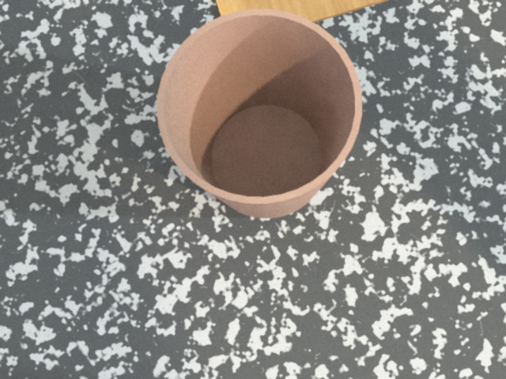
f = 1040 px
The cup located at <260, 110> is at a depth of 21.0 inches.
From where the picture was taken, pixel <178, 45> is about 21.6 inches away.
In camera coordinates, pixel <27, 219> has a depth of 20.8 inches.
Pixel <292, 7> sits 21.5 inches from the camera.
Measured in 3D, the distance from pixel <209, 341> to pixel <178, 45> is 6.1 inches.
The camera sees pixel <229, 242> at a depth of 20.5 inches.
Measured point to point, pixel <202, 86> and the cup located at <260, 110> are 2.1 inches apart.
